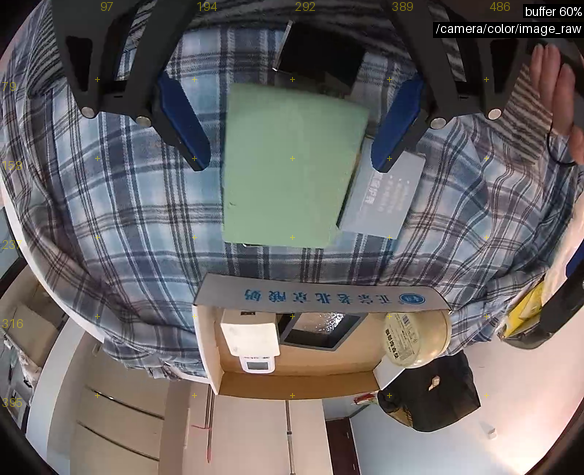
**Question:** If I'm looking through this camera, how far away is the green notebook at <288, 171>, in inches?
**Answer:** The green notebook at <288, 171> sits about 4.6 inches away.

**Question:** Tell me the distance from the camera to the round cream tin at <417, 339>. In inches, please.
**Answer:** It's roughly 6.3 inches from the lens.

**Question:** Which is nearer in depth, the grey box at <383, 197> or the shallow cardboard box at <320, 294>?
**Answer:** The grey box, I think.

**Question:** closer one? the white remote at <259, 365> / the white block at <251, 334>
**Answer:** It's the white block.

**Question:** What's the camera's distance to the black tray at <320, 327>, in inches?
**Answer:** 8.6 inches or so.

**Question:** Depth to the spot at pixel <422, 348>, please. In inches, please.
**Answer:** 6.1 inches from the camera.

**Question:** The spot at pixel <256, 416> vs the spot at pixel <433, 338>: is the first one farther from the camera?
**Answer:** yes

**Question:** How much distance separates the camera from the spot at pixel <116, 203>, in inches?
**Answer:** 5.5 inches.

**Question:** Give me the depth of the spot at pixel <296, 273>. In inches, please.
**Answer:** The depth is 7.3 inches.

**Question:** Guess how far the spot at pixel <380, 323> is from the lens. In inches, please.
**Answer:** Maybe 8.9 inches.

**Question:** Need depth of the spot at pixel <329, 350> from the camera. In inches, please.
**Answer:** I'd say 8.4 inches.

